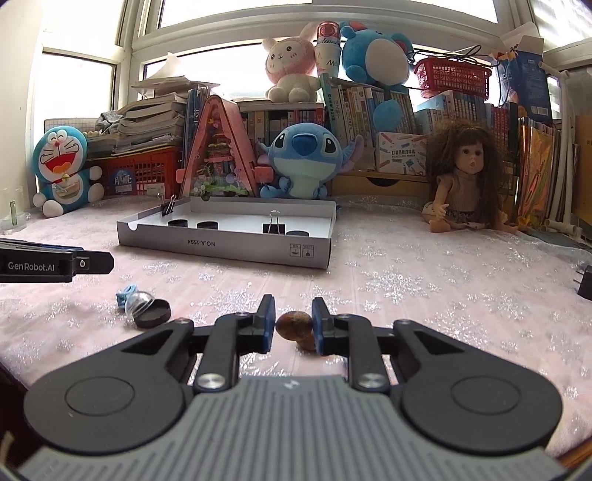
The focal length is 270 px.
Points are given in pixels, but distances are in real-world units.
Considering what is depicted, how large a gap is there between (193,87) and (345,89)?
15.94 inches

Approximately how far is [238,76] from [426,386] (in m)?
0.940

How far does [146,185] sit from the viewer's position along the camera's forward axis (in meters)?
0.662

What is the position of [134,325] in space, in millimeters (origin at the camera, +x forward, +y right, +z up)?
(188, -128, -73)

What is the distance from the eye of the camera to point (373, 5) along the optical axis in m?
0.607

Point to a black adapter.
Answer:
(585, 283)

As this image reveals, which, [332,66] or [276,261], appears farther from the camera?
[332,66]

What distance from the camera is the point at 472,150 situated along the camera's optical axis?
0.448 meters

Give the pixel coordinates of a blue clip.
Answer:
(126, 294)

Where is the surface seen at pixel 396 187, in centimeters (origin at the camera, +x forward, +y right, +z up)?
(60.0, 24.1, 11.0)

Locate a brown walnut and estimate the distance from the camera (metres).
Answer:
(294, 326), 0.133 metres

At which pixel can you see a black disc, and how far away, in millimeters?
(154, 313), 193 millimeters

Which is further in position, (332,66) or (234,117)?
(332,66)

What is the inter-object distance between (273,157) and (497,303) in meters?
0.465

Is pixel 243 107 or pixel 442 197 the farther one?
pixel 243 107

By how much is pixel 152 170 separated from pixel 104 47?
1.928ft

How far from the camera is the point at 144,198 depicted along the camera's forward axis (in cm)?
64.4

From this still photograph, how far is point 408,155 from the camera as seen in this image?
23.14 inches

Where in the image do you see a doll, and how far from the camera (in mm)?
[463, 178], 480 mm

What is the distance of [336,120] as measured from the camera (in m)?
0.637

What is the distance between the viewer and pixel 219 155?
1.801 ft

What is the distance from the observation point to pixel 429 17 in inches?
22.54
